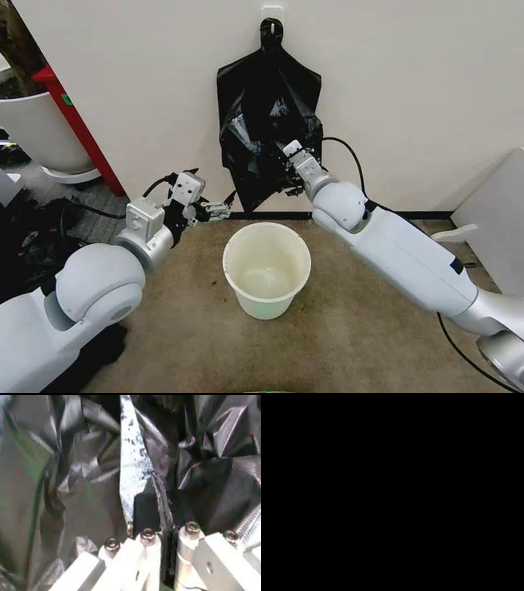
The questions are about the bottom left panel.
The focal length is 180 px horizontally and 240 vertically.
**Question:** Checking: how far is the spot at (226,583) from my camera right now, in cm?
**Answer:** 6.6 cm.

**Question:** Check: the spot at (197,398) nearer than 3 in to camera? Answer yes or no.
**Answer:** No.

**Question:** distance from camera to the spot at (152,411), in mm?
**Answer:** 167 mm.

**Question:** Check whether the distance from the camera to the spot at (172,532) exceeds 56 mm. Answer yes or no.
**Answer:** Yes.

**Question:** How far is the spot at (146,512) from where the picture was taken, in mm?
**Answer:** 109 mm.

